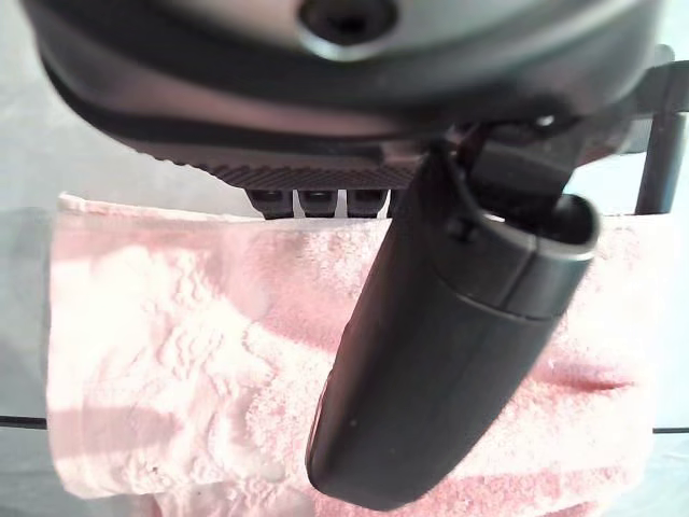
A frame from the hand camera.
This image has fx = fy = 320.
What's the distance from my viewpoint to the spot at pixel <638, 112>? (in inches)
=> 5.8 in.
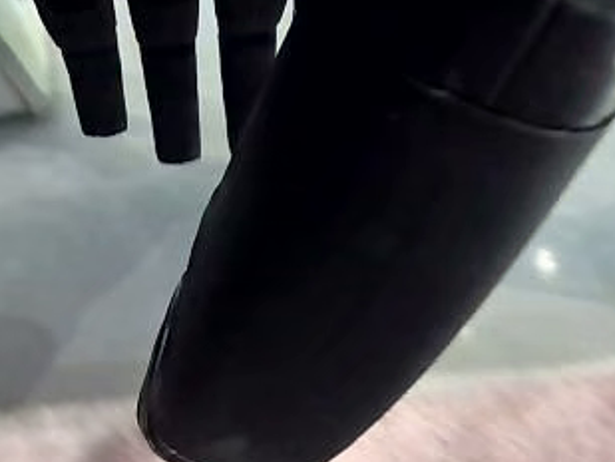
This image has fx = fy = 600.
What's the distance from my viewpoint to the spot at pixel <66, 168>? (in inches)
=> 8.9 in.
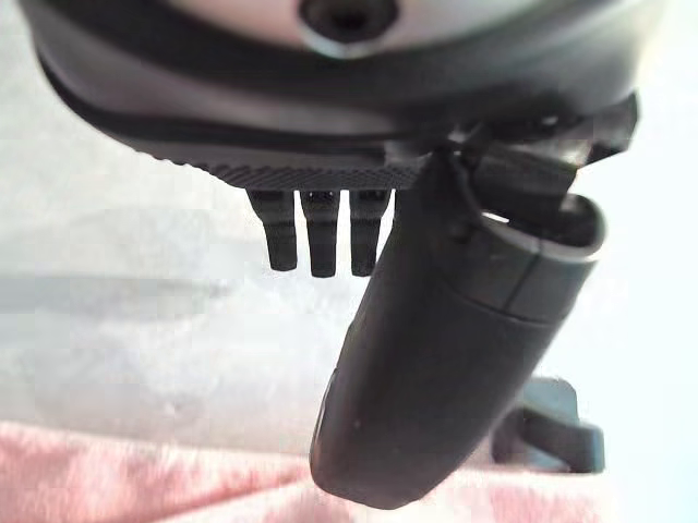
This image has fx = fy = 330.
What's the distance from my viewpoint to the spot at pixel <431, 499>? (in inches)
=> 6.2 in.
